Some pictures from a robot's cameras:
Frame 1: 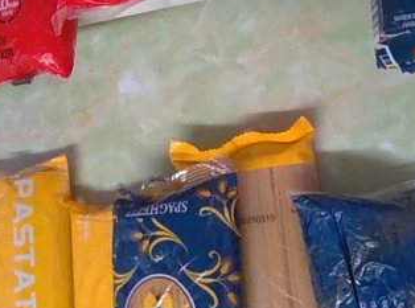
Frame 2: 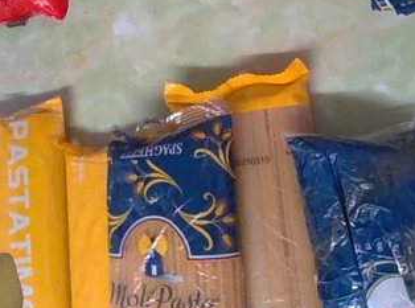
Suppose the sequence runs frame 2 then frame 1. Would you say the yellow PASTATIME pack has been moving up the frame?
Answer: No
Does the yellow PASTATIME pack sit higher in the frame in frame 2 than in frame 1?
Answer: Yes
